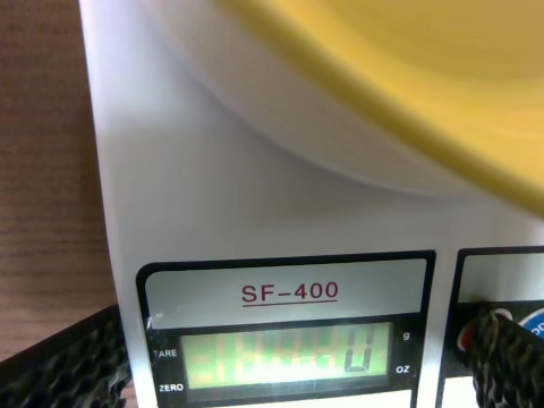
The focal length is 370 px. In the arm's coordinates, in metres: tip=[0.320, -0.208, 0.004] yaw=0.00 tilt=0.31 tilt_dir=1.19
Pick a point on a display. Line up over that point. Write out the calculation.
Display: pixel (330, 351)
Going straight down, the gripper lands at: (305, 334)
Error right in the picture ≈ 0.006 m
Error up in the picture ≈ -0.002 m
Picture right, in the arm's axes = (cos(yaw), sin(yaw)) = (cos(0.00), sin(0.00)) = (1.000, 0.000)
Picture up, in the arm's axes = (-sin(yaw), cos(yaw)) = (0.000, 1.000)
Move = error right × picture right + error up × picture up = 0.006 × (1.000, 0.000) + (-0.002) × (0.000, 1.000) = (0.006, -0.002) m
Target = tip + move = (0.320, -0.208) + (0.006, -0.002) = (0.326, -0.210) m
Length of the move = √(0.006² + (-0.002)²) = 0.006 m
Lined up before the move (within 0.02 m)? 0.006 < 0.02, so yes
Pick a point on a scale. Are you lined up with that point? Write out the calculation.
Scale: pixel (291, 271)
Going straight down, the gripper lands at: (305, 334)
Error right in the picture ≈ -0.004 m
Error up in the picture ≈ 0.021 m
Picture right, in the arm's axes = (cos(yaw), sin(yaw)) = (cos(0.00), sin(0.00)) = (1.000, 0.000)
Picture up, in the arm's axes = (-sin(yaw), cos(yaw)) = (0.000, 1.000)
Move = error right × picture right + error up × picture up = -0.004 × (1.000, 0.000) + 0.021 × (0.000, 1.000) = (-0.004, 0.021) m
Target = tip + move = (0.320, -0.208) + (-0.004, 0.021) = (0.316, -0.187) m
Length of the move = √((-0.004)² + 0.021²) = 0.021 m
Lined up (within 0.02 m)? 0.021 ≥ 0.02, so no
